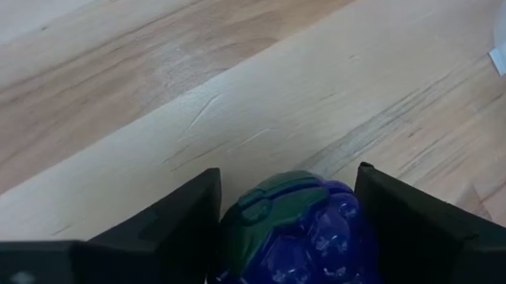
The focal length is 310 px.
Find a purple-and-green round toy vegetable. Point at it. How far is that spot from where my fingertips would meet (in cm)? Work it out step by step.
Where the fingertips would meet: at (286, 180), depth ≈ 11.0 cm
Purple-and-green round toy vegetable: at (298, 247), depth ≈ 7.4 cm
Ahead = object depth − fingertip depth = 7.4 − 11.0 = -3.6 cm
Right of the fingertips ≈ 0.0 cm
Down from the fingertips ≈ 1.0 cm
Straight-line distance = √(ahead² + right² + down²) = √((-3.6)² + 0.0² + 1.0²) = 3.7 cm
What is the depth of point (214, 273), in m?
0.084
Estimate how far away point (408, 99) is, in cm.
12.7
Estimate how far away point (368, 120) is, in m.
0.124
